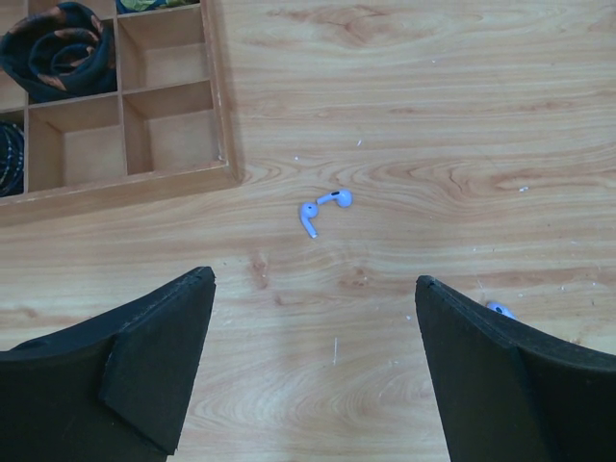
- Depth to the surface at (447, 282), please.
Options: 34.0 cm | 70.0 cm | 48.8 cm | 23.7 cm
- 34.0 cm
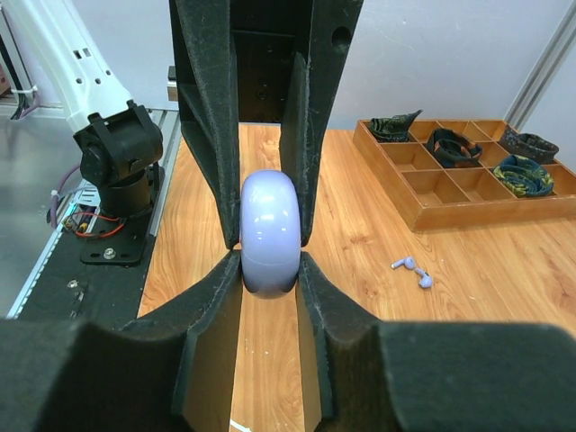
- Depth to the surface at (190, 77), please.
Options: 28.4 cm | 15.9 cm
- 15.9 cm
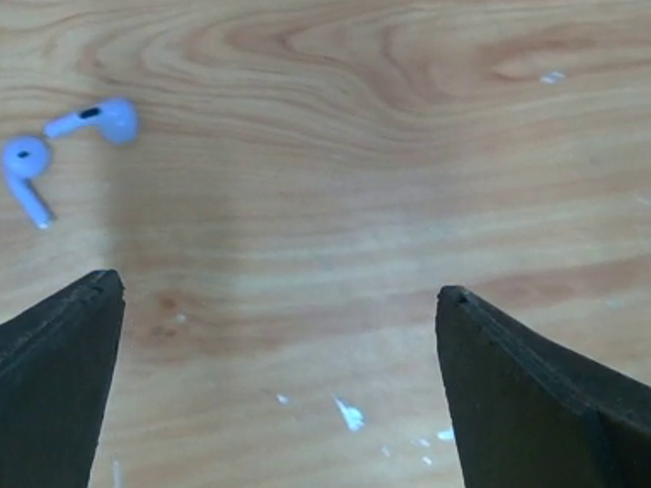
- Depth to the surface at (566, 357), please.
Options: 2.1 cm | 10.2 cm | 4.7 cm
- 10.2 cm
